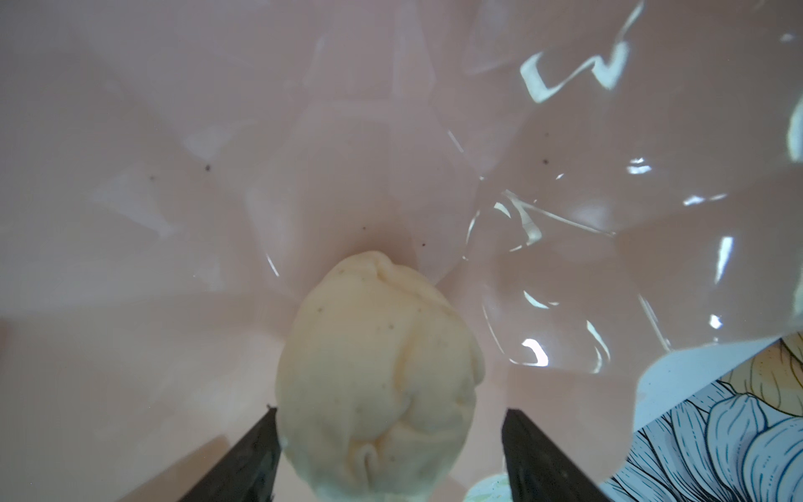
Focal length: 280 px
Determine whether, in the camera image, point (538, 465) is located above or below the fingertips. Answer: Point (538, 465) appears below the fingertips in the camera image.
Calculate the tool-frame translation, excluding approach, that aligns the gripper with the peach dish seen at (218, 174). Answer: The gripper should go 1.8 inches left and 2.9 inches up.
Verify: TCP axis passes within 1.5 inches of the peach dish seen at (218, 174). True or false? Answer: False
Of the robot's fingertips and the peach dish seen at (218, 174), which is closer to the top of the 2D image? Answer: The peach dish seen at (218, 174) is nearer the top of the 2D image than the robot's fingertips.
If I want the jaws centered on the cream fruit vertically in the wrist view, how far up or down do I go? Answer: Should be 1.2 inches up.
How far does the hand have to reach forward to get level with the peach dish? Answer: 0.7 inches in the pointing direction.
